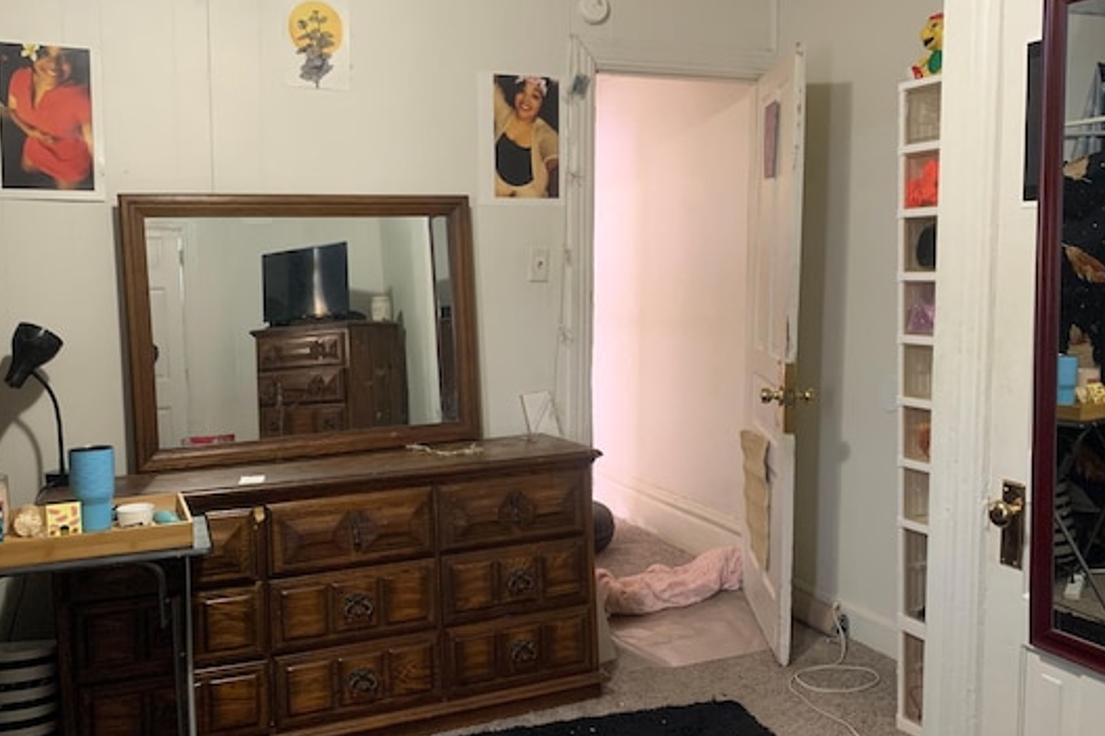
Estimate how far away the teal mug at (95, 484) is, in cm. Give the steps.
Edge pixels: (92, 445), (95, 532)
Physical size ≈ 20.9 cm
Apparent size = √((95 − 92)² + (532 − 445)²) = 87 px
Focal length ≈ 1020 px
Depth = focal length × physical size ÷ apparent size = 1020 × 20.9 ÷ 87 = 245.0 cm
